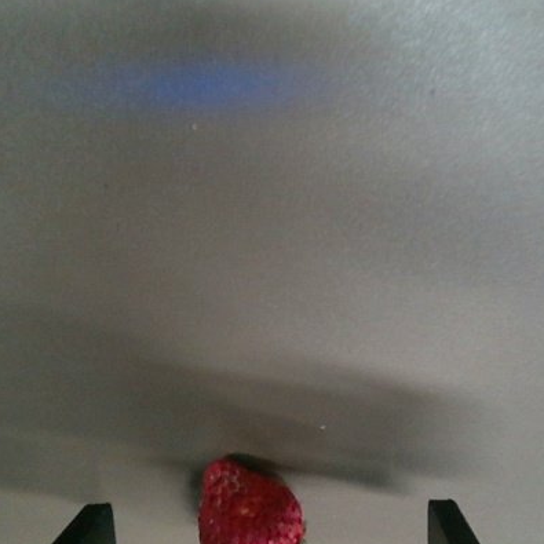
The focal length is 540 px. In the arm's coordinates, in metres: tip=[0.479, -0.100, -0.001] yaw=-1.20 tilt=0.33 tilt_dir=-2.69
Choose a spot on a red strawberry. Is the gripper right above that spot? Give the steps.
Red strawberry: at (251, 522)
Going straight down, the gripper lands at: (272, 512)
Offset right in the picture ≈ -0.006 m
Offset up in the picture ≈ 0.008 m
Picture right, in the arm's axes = (cos(yaw), sin(yaw)) = (cos(-1.20), sin(-1.20)) = (0.362, -0.932)
Picture up, in the arm's axes = (-sin(yaw), cos(yaw)) = (0.932, 0.362)
Move = offset right × picture right + offset up × picture up = -0.006 × (0.362, -0.932) + 0.008 × (0.932, 0.362) = (0.005, 0.008) m
Goal = tip + move = (0.479, -0.100) + (0.005, 0.008) = (0.484, -0.092) m
Length of the move = √(0.005² + 0.008²) = 0.009 m
Lined up (within 0.02 m)? 0.009 < 0.02, so yes
